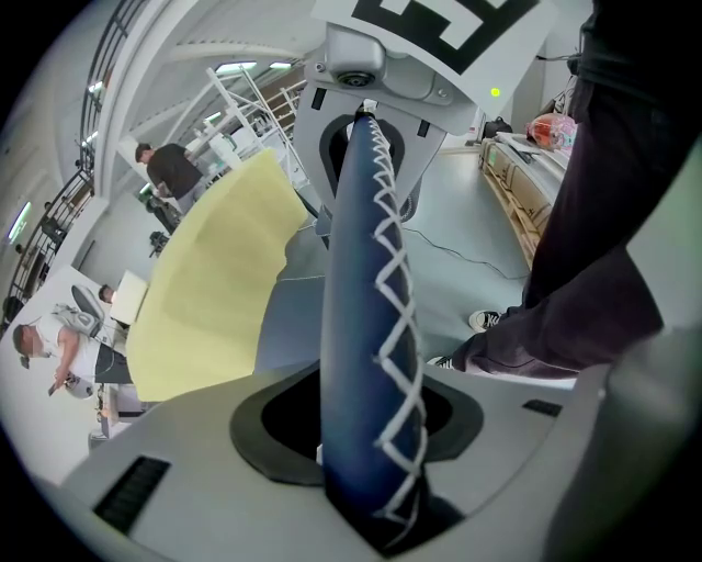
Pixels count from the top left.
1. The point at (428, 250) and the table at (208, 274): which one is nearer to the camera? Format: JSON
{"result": "table at (208, 274)"}
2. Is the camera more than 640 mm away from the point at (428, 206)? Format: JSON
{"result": true}
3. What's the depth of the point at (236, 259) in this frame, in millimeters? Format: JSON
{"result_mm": 549}
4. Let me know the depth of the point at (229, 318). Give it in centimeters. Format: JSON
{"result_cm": 50.2}
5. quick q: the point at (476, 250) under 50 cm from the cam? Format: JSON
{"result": false}
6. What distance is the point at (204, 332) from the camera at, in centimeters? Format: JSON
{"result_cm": 40.8}
